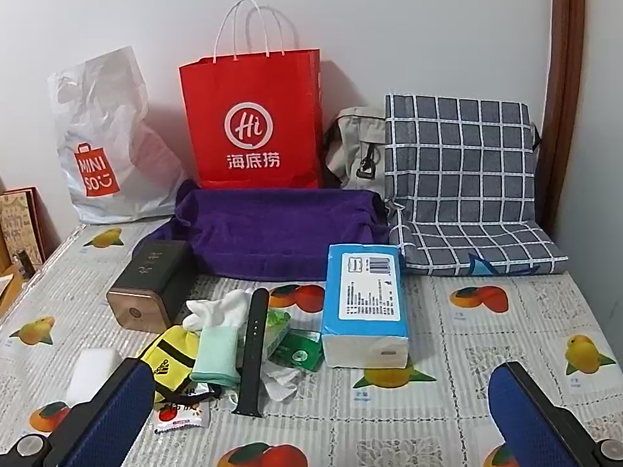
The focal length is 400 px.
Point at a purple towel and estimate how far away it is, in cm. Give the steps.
Position in the image: (241, 234)
Opposite edges: (160, 227), (387, 239)
Span in the image = √((387 − 160)² + (239 − 227)²) = 227 px
Real span ≈ 35.8 cm
Distance = focal length × real span / span in the image = 400 × 35.8 / 227 = 63.1 cm
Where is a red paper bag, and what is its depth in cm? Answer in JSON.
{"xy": [251, 107], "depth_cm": 62.6}
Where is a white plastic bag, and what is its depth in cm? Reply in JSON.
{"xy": [120, 170], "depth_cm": 60.7}
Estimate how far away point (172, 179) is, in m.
0.69
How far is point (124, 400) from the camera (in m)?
0.09
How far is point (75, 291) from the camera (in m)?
0.54
